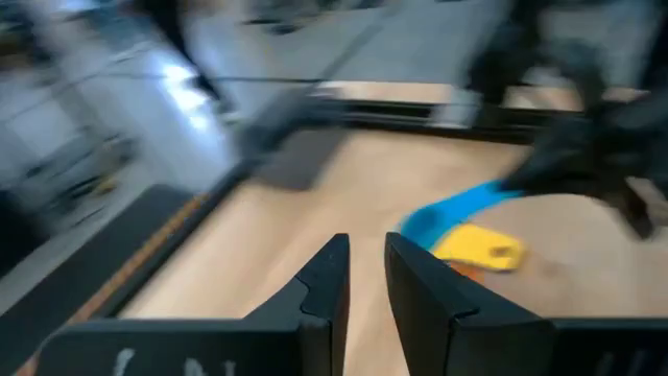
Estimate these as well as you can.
The surface at (73,210) lies at a distance from the surface at (179,203) of about 0.83 meters.
Along the optical axis, the surface at (153,54) is offset behind the surface at (272,242) by 3.31 meters.
By my estimate, the surface at (359,248) is 0.43 meters from the camera.
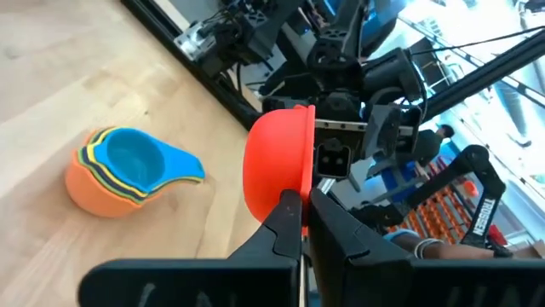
The surface at (507,153) lies at a distance from the surface at (158,38) of about 4.96 meters.
Along the optical axis, the surface at (117,191) is offset behind the surface at (251,193) by 0.12 meters.
By my estimate, the surface at (77,18) is 0.39 meters from the camera.
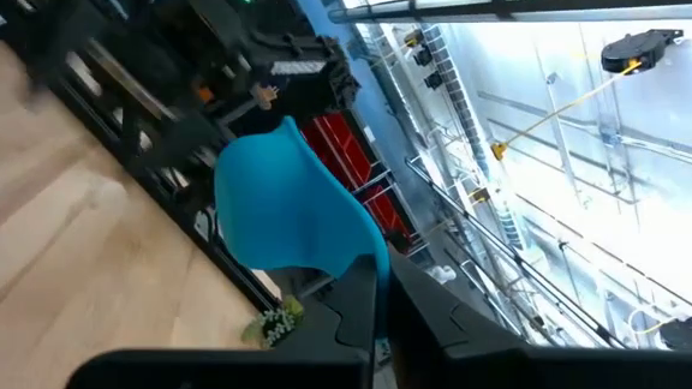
The surface at (649,28) lies at a distance from the surface at (552,97) of about 1.20 meters.
Along the optical axis, the surface at (552,97) is offset behind the surface at (149,101) by 3.19 meters.
By my estimate, the surface at (392,154) is 5.04 meters from the camera.
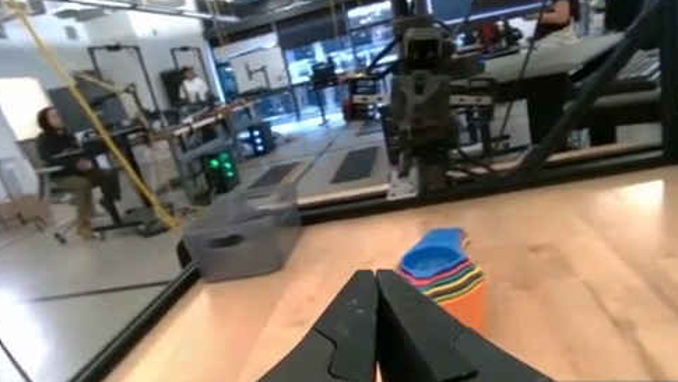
The surface at (306,49) lies at a distance from the surface at (44,181) of about 2.98 meters.
Along the optical axis, the surface at (269,109) is offset behind the surface at (146,136) by 0.78 meters.
By my estimate, the surface at (66,269) is 3.73 meters from the camera.
